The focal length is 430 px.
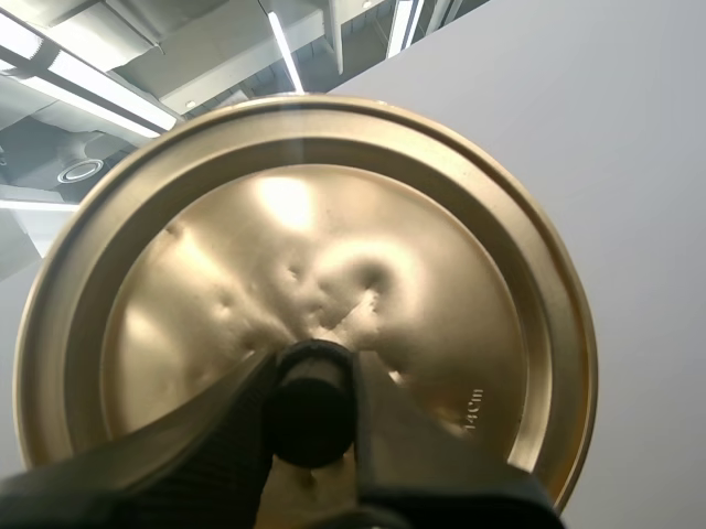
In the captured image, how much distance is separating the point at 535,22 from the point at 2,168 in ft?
8.840

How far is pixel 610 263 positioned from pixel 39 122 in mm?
2703

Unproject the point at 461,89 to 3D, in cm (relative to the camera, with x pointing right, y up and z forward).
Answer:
(7.2, 12.4, 30.5)

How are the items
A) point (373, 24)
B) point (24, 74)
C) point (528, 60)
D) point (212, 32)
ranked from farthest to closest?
point (373, 24)
point (212, 32)
point (24, 74)
point (528, 60)

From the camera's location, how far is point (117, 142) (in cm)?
255.7

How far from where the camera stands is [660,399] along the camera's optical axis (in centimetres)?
33.8

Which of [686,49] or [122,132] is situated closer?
[686,49]

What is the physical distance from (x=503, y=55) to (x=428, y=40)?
5.5cm

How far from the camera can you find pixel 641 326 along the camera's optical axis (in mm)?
333

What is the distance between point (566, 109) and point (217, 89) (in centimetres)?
239.8

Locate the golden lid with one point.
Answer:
(441,274)

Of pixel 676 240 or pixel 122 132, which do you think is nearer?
pixel 676 240

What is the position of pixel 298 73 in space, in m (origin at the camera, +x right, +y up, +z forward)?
(-0.356, 1.087, 2.438)

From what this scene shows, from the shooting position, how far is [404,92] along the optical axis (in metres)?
0.305

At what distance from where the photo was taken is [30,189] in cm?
226.6

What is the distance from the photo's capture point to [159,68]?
6.498ft

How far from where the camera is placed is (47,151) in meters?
2.252

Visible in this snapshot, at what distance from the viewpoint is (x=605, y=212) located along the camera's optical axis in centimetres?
32.8
